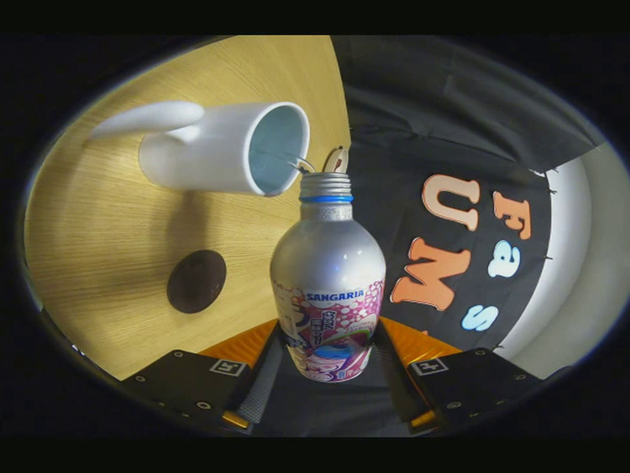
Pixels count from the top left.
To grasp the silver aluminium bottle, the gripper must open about 62 mm.
